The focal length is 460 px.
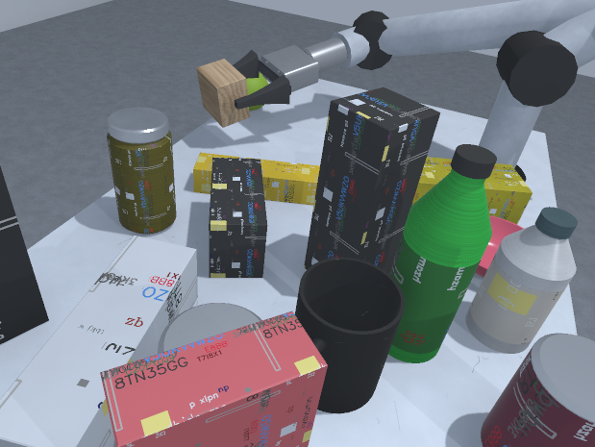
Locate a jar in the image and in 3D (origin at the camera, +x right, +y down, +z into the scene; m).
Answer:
(142,168), at (-0.162, -0.058, 0.487)

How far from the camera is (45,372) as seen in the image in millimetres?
316

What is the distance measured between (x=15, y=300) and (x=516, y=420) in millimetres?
409

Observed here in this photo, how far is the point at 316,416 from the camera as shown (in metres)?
0.384

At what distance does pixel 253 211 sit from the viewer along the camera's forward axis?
48.0 centimetres

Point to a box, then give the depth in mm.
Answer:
(236,219), 465 mm

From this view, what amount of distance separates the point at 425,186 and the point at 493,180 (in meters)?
0.097

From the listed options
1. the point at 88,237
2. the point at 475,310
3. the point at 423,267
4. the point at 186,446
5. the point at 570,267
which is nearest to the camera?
the point at 186,446

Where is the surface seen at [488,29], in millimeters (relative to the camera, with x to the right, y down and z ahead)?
(268, -272, 650)

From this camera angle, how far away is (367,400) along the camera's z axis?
0.397 metres

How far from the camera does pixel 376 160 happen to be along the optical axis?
1.289 ft

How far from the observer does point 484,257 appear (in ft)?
1.888

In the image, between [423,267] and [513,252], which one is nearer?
[423,267]

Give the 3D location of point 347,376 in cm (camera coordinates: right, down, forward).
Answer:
(3.9, 11.8, 35.7)

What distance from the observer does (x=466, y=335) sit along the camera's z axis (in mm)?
474

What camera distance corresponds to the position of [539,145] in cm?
87.6

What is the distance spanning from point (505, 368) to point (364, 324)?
0.148 metres

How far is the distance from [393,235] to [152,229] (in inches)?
10.78

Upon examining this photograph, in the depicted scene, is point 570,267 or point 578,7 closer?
point 570,267

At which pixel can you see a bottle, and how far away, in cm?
(524,283), 41.1 cm
